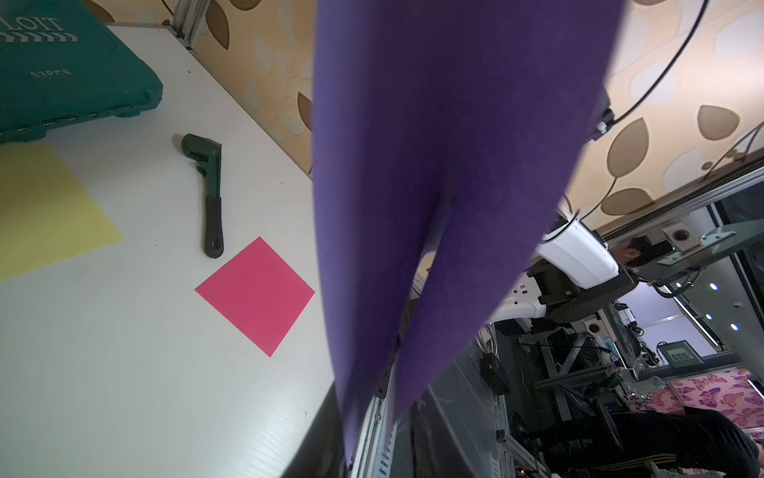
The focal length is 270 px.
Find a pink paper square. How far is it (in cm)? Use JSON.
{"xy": [256, 296], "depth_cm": 44.0}
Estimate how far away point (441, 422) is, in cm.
7.2
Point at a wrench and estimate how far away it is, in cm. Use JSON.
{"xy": [211, 194], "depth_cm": 45.5}
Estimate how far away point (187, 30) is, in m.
0.63
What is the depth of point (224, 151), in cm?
53.5
